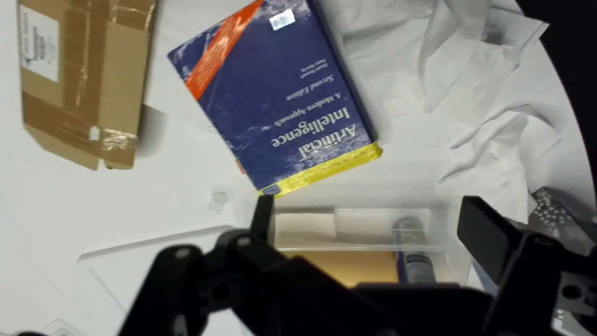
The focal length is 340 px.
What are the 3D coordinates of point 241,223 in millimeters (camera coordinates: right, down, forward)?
(-99, 91, 569)

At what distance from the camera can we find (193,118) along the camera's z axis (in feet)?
1.47

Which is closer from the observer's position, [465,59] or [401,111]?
[465,59]

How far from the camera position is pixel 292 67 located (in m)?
0.41

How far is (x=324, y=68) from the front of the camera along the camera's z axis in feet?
1.33

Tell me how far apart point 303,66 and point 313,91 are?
32 mm

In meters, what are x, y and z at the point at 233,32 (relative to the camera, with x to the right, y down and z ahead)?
(-0.077, -0.156, 0.390)

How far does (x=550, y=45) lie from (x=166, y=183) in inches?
22.19

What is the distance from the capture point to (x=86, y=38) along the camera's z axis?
1.266ft

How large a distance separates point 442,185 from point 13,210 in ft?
2.33

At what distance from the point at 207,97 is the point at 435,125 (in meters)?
0.30

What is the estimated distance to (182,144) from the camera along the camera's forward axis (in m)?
0.50

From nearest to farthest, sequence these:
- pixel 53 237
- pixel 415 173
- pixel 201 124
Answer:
pixel 201 124 → pixel 415 173 → pixel 53 237

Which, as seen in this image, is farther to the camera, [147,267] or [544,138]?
[147,267]

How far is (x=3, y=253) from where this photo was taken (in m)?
0.64

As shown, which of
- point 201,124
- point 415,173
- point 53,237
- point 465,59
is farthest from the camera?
point 53,237

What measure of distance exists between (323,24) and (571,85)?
33.6 centimetres

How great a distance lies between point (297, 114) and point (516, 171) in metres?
0.32

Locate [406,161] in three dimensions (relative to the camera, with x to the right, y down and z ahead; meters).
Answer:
(0.154, -0.012, 0.500)

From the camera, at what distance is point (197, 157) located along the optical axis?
1.682 feet

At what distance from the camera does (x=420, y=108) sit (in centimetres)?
45.4

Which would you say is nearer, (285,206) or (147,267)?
(285,206)

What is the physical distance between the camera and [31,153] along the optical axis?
52.5cm
